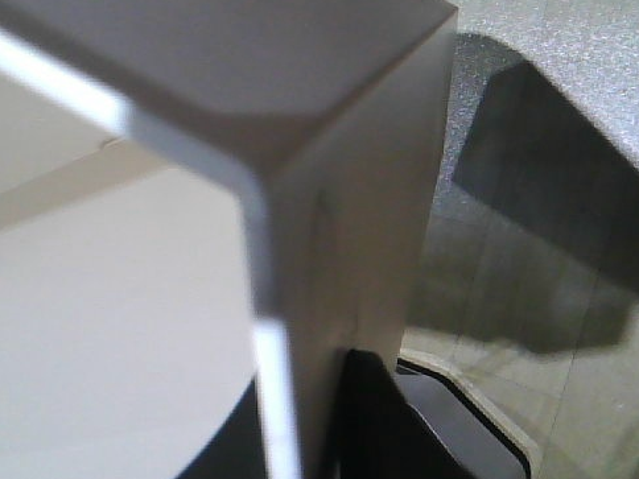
Does pixel <567, 170> appear closer to the camera than pixel <292, 135> in this picture?
=> nope
How far do you reckon pixel <90, 189> is from pixel <188, 447>? Give it in metres. Digits only.
=> 0.210
Camera distance of pixel <90, 189>? Give it in metres. Digits only.
=> 0.409
Is distance camera to pixel <259, 13> smaller than 0.3 metres?
=> yep
Which is closer to where the photo was taken from, pixel <188, 447> or pixel <561, 106>?
=> pixel <188, 447>
